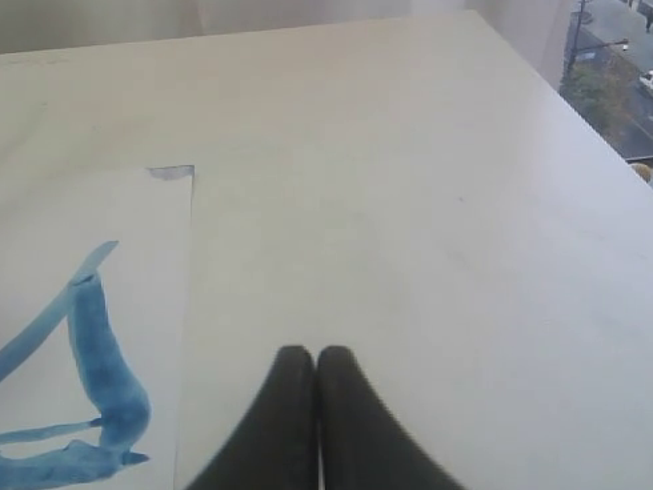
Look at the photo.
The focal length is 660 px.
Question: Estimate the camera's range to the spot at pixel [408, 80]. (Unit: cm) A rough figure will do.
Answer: About 58 cm

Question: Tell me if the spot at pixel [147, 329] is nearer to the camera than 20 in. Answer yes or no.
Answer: Yes

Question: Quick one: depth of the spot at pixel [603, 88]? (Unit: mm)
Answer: About 2215 mm

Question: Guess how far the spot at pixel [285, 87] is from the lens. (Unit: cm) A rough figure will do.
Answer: About 58 cm

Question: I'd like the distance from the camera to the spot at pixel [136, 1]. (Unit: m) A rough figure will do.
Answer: About 0.74 m

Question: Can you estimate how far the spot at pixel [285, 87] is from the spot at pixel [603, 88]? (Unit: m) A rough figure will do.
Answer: About 1.93 m

